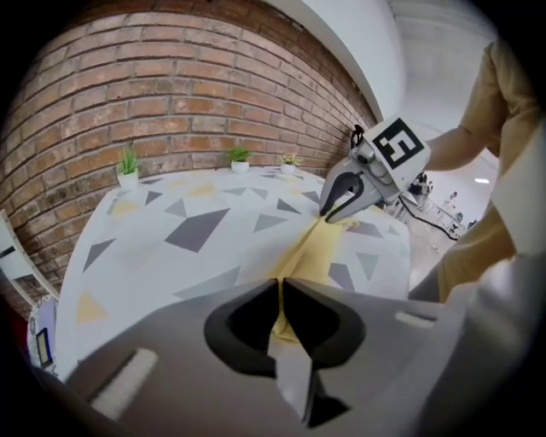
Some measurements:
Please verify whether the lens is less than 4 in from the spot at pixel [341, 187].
no

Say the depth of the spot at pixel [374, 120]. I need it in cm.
approximately 105.3 cm

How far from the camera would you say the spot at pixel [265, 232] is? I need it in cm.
approximately 20.7 cm

